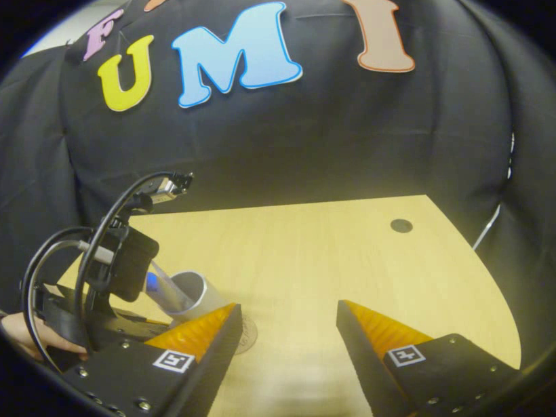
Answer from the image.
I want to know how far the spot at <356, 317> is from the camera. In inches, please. 4.4 inches.
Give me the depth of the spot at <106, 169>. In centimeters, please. Maybe 65.8 centimeters.
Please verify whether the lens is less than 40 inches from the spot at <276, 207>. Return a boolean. True
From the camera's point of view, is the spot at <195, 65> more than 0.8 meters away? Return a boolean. False
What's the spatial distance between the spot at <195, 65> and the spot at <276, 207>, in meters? Best guess: 0.528 meters.
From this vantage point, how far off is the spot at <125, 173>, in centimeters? It's 66.0 centimeters away.
